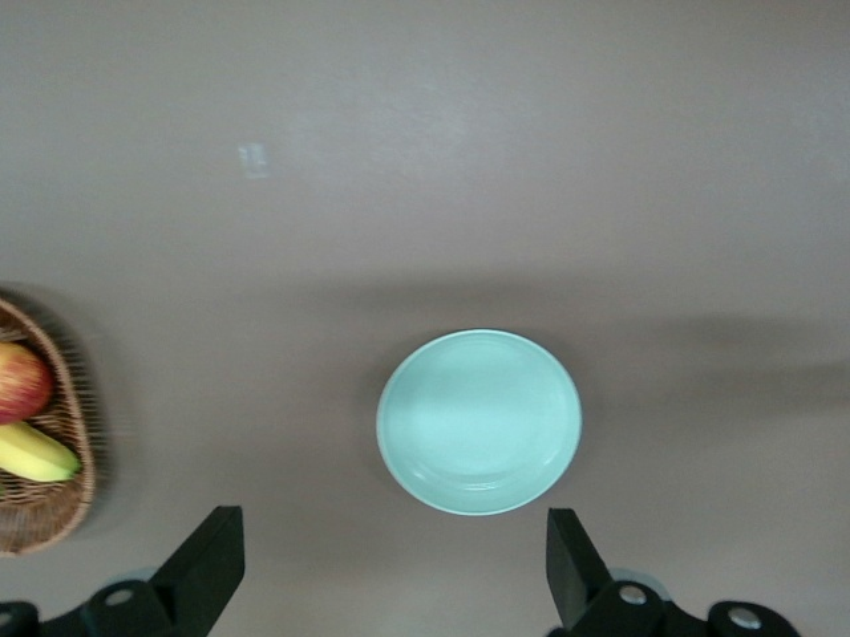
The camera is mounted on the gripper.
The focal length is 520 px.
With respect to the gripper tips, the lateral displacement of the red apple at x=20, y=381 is 35 cm to the left.
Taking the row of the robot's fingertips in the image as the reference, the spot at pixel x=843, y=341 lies above it.
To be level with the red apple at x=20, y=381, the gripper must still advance 28 cm.
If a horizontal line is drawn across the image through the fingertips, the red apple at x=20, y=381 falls above it.
